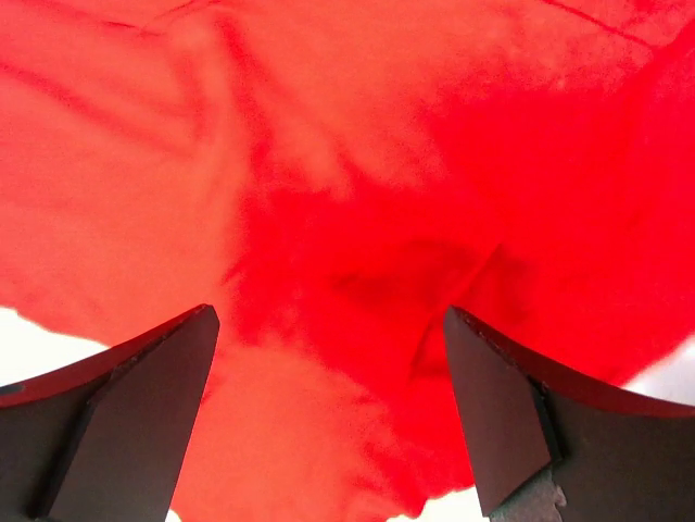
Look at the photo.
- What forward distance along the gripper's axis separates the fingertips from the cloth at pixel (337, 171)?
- 7.9 centimetres.
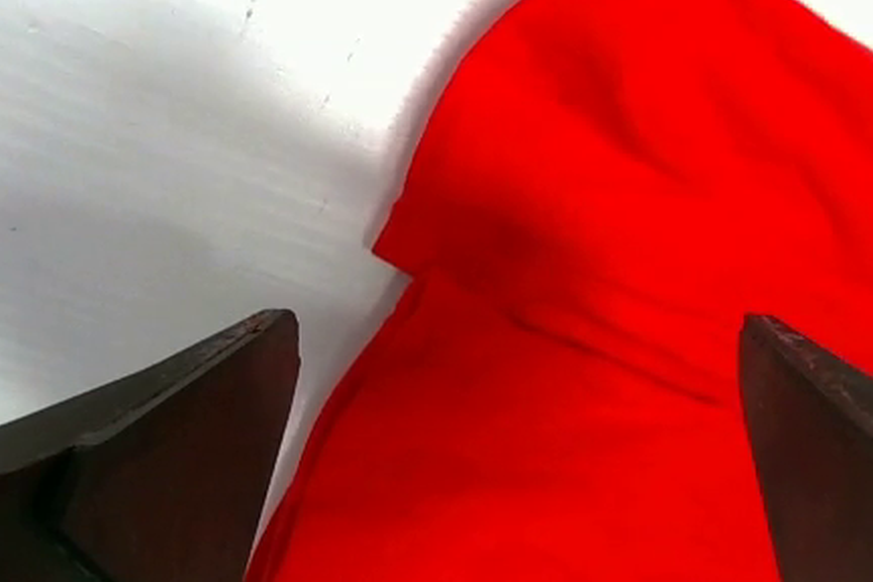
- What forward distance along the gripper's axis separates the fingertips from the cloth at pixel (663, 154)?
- 8.2 centimetres.
